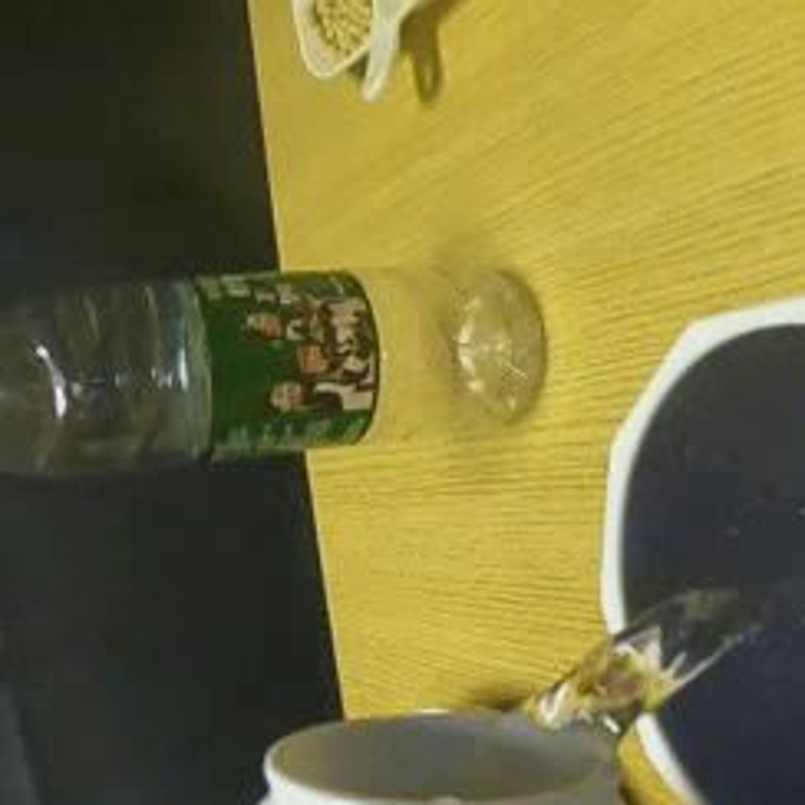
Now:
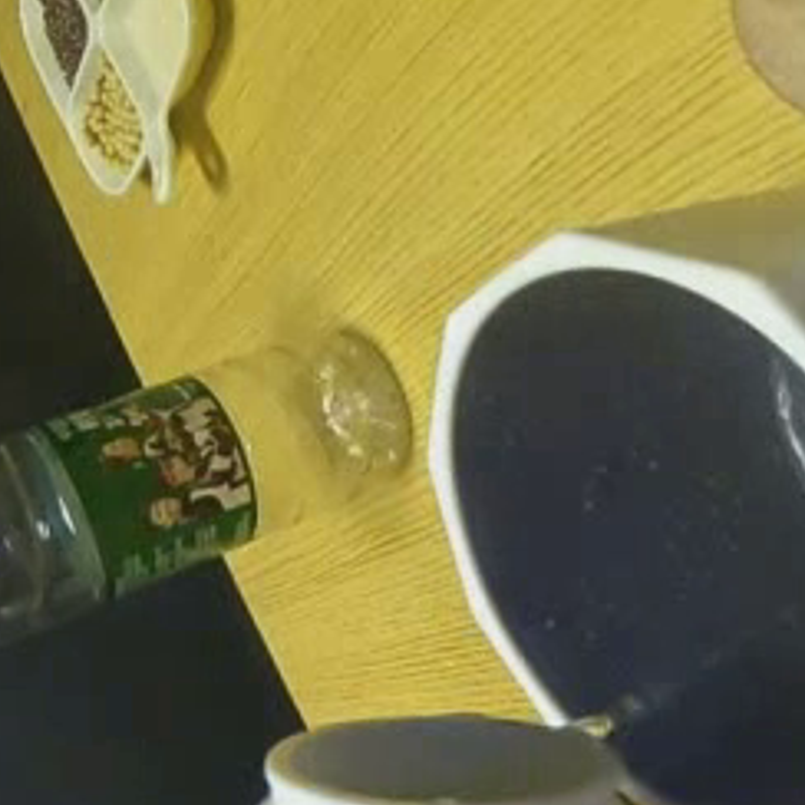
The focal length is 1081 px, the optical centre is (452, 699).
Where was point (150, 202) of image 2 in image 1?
[352, 94]
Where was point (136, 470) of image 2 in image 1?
[273, 348]
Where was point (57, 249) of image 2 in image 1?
[236, 108]
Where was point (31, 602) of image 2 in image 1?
[126, 443]
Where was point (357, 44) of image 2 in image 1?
[634, 4]
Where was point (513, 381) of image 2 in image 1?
[717, 401]
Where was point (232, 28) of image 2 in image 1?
out of view
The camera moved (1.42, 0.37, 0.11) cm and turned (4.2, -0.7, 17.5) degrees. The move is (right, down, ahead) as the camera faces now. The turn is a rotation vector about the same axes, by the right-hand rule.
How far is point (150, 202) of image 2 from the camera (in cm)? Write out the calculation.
Same point in image 1: (352, 94)
Lens distortion: too large to triangulate
Estimated depth ≈ 42.9 cm
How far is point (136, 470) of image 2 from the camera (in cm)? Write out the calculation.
Same point in image 1: (273, 348)
Lens distortion: too large to triangulate
Estimated depth ≈ 29.5 cm
